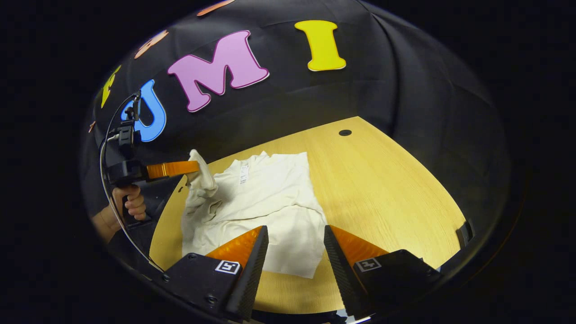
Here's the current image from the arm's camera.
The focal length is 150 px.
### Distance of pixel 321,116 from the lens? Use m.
0.628m

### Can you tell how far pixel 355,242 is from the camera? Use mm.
96mm

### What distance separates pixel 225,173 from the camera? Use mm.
580mm

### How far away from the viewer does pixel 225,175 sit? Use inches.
22.6in

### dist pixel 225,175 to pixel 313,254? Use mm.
498mm

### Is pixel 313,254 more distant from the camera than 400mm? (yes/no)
no

